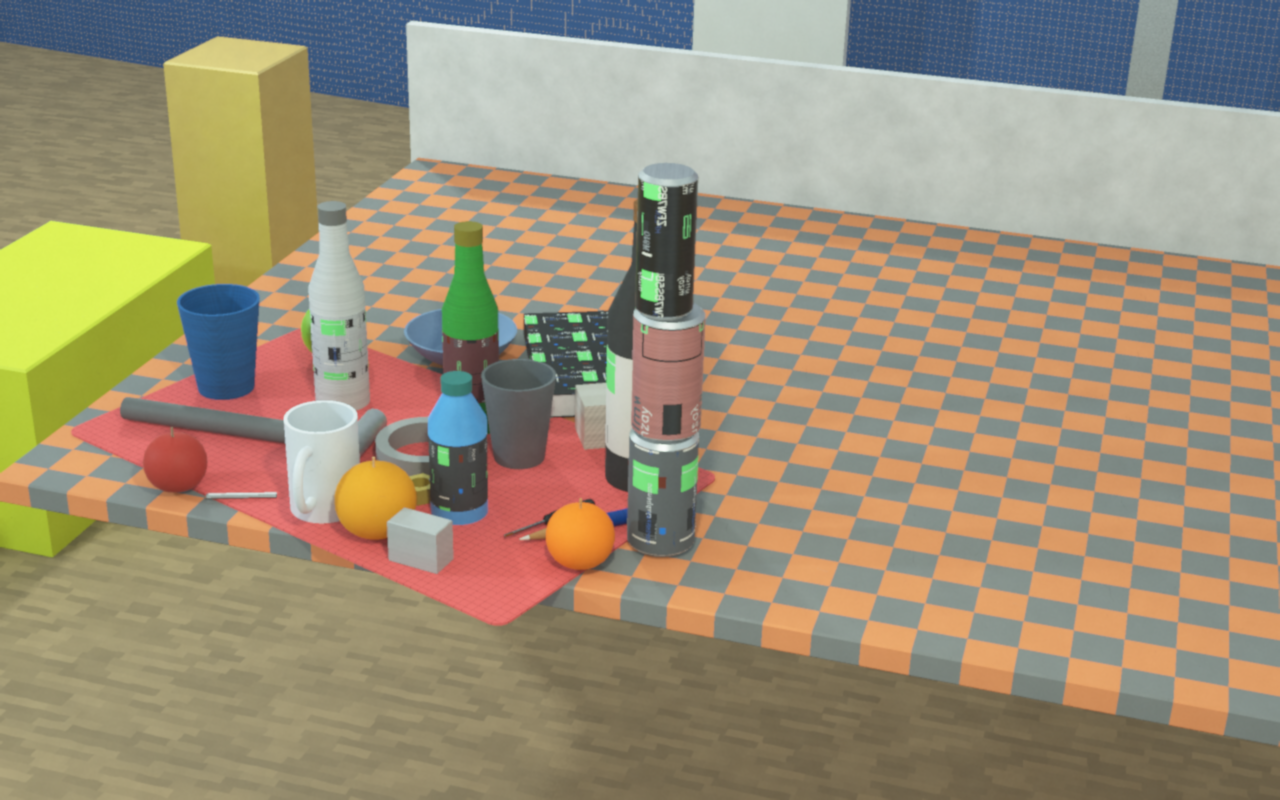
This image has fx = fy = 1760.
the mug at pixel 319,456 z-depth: 1.7 m.
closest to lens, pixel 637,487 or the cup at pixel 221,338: Pixel 637,487.
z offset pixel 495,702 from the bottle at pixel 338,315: 0.8 m.
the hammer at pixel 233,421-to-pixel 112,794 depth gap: 0.6 m.
